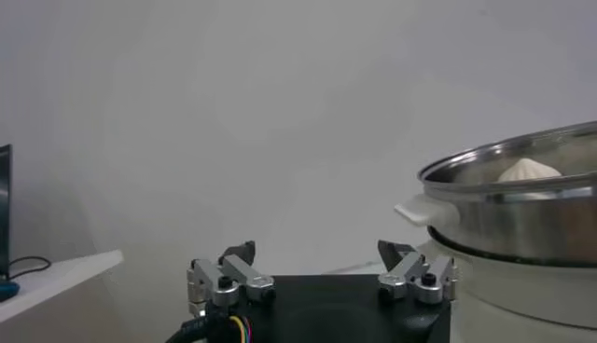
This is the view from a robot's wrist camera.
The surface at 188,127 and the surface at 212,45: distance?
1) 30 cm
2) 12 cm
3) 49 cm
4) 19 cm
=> 4) 19 cm
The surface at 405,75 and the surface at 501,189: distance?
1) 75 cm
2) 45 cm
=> 2) 45 cm
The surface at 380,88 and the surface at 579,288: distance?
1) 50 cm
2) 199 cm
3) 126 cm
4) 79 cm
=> 1) 50 cm
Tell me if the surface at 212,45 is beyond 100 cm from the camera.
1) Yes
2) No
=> 2) No
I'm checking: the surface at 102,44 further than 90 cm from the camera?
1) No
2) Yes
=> 1) No
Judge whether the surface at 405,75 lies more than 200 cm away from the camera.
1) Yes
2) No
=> 2) No
